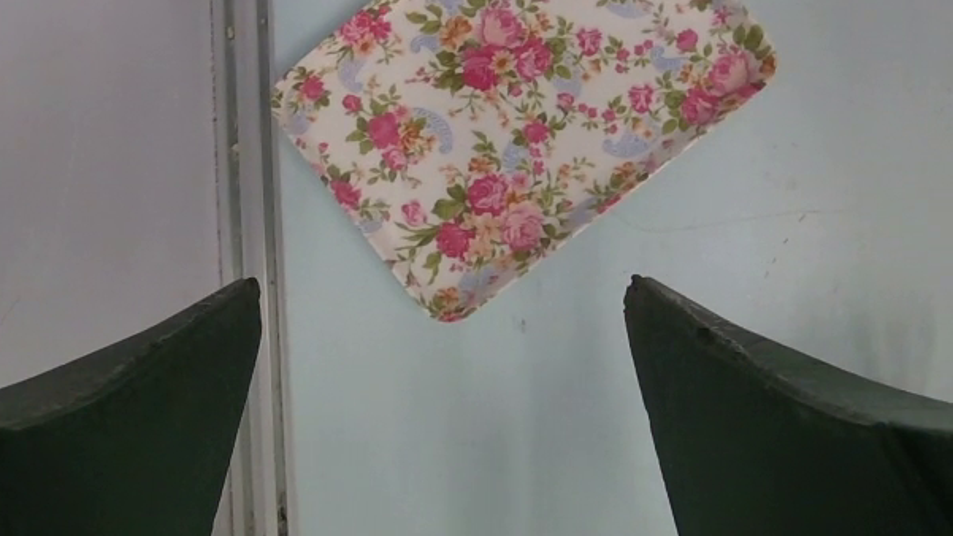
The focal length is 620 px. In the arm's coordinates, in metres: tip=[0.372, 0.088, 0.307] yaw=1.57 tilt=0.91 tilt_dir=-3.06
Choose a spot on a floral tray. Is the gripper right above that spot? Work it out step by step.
Floral tray: at (563, 45)
Where the gripper would land: (492, 252)
Offset right in the picture ≈ 0.051 m
Offset up in the picture ≈ 0.144 m
Picture right, in the arm's axes = (cos(yaw), sin(yaw)) = (cos(1.57), sin(1.57)) = (0.001, 1.000)
Picture up, in the arm's axes = (-sin(yaw), cos(yaw)) = (-1.000, 0.001)
Move = offset right · picture right + offset up · picture up = 0.051 · (0.001, 1.000) + 0.144 · (-1.000, 0.001) = (-0.144, 0.051) m
New position = tip + move = (0.372, 0.088) + (-0.144, 0.051) = (0.228, 0.139) m
Distance to move = √((-0.144)² + 0.051²) = 0.153 m
Lined up (within 0.02 m)? 0.153 ≥ 0.02, so no
